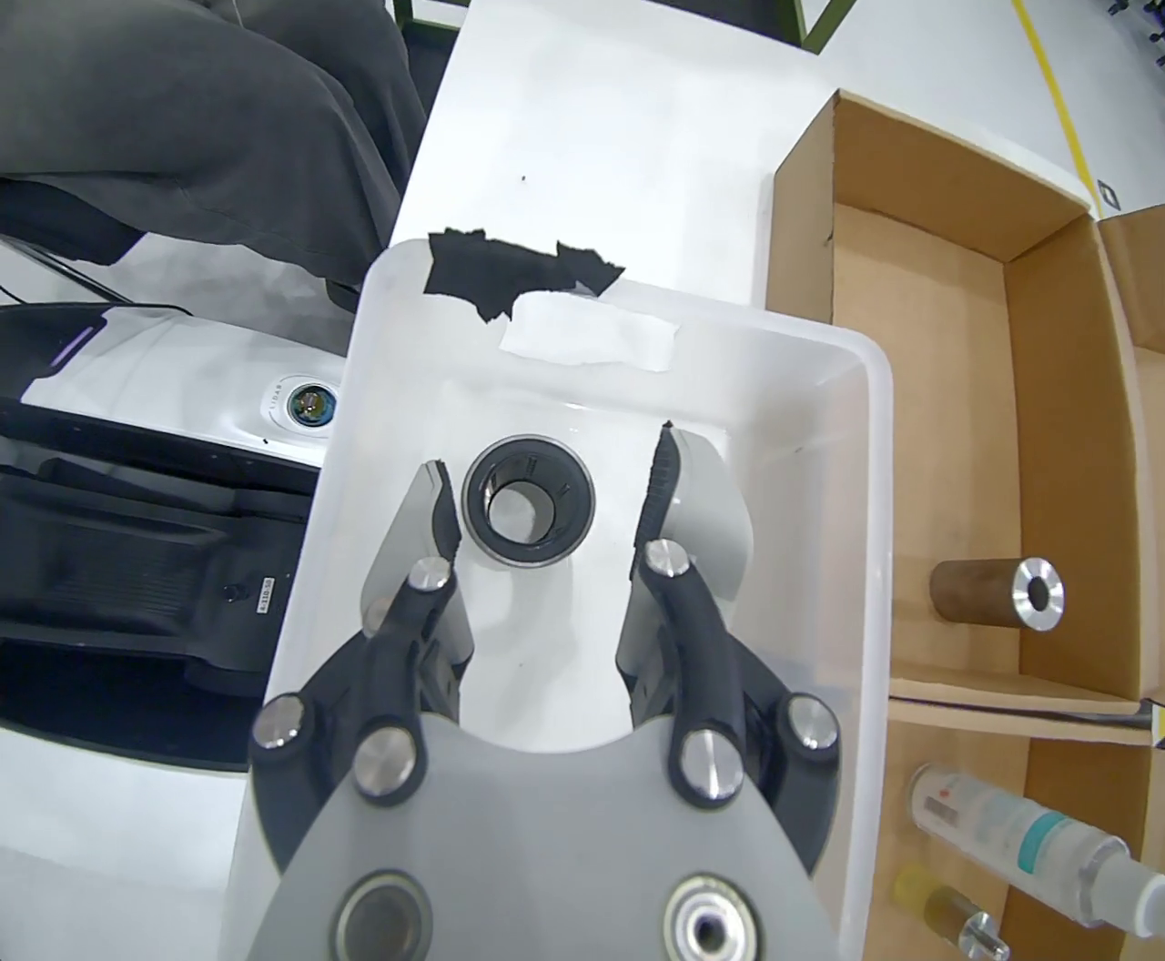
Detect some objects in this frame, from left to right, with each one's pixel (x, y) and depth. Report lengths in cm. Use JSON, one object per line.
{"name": "translucent plastic bin", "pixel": [799, 412], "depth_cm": 20.2}
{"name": "metal cylinder", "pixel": [1028, 592], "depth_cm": 20.8}

